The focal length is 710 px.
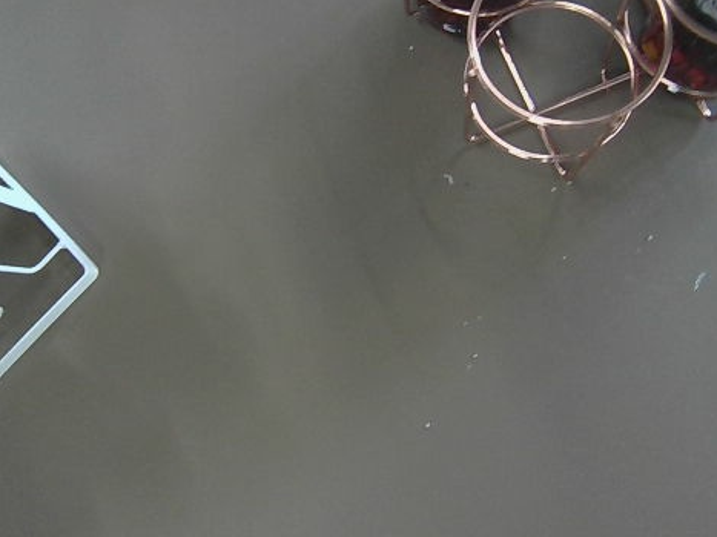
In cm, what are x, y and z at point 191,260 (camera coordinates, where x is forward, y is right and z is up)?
(44.0, -10.4, 0.5)

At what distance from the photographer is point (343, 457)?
16.32 inches

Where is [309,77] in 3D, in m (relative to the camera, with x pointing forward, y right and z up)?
(0.444, -0.031, 0.120)

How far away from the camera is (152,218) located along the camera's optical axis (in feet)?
1.462

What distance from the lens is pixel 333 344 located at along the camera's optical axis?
424 mm

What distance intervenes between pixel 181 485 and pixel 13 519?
0.110 meters

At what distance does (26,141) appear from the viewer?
0.461m

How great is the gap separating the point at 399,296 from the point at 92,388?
197 millimetres

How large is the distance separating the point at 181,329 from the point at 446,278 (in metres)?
0.163

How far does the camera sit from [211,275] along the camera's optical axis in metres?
0.437

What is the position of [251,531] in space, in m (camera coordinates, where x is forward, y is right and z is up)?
(0.416, -0.062, -0.152)

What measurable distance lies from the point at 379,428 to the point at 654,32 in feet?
0.864

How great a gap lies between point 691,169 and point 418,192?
15.6 centimetres

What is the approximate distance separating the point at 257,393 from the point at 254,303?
0.177 ft

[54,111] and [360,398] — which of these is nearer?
[360,398]

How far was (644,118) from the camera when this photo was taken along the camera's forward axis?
0.418 metres

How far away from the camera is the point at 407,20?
0.441 m

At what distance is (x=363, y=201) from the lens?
43.2 centimetres

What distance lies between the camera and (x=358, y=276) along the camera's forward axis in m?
0.427

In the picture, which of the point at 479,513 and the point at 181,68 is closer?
the point at 479,513
